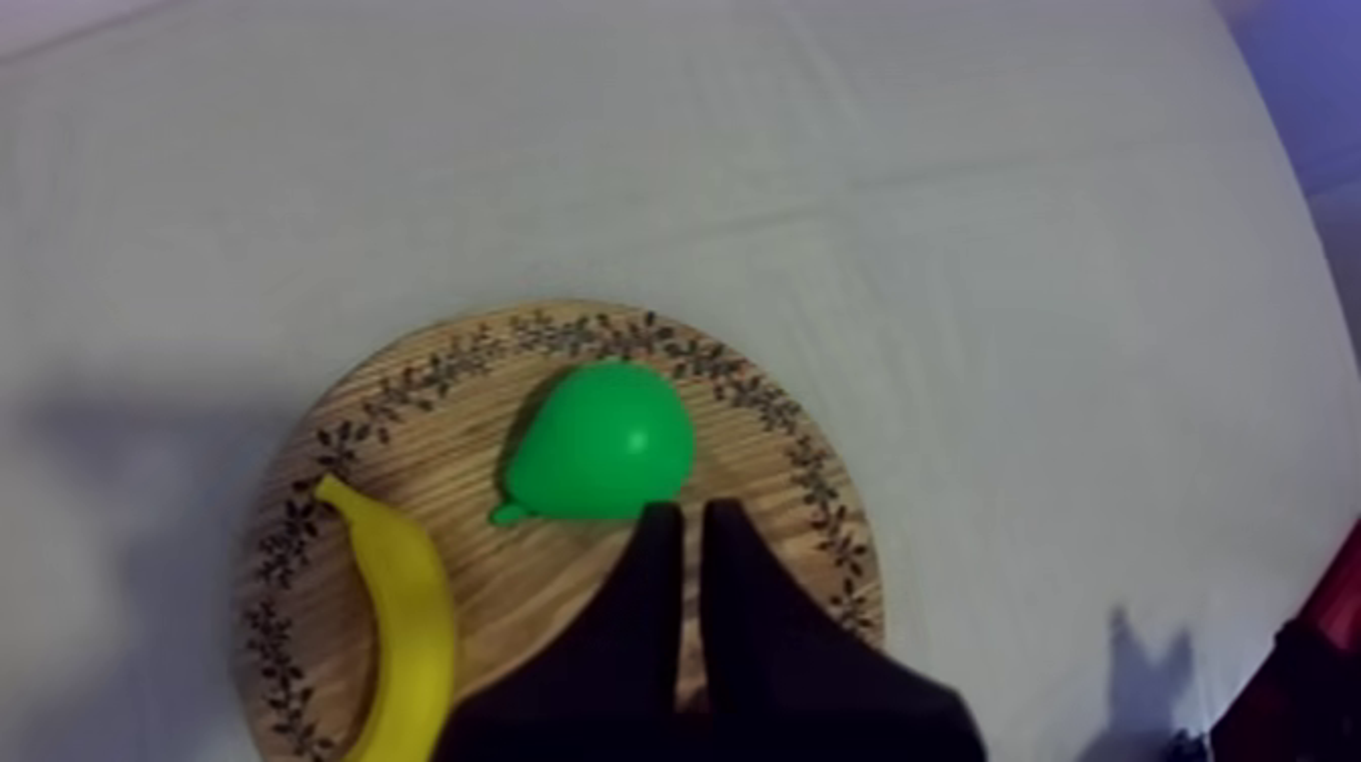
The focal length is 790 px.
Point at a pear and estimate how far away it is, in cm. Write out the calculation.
Position in the image: (602, 461)
Edges: (519, 444), (693, 436)
Span in the image = sqrt((693 - 519)^2 + (444 - 436)^2) = 174 px
Physical span ≈ 7.8 cm
Depth = focal length * physical span / span in the image = 790 * 7.8 / 174 = 35.4 cm
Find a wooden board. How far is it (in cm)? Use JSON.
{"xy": [404, 430], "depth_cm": 35.3}
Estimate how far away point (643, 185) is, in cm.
44.3
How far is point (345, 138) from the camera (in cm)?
38.6
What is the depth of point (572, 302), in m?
0.395
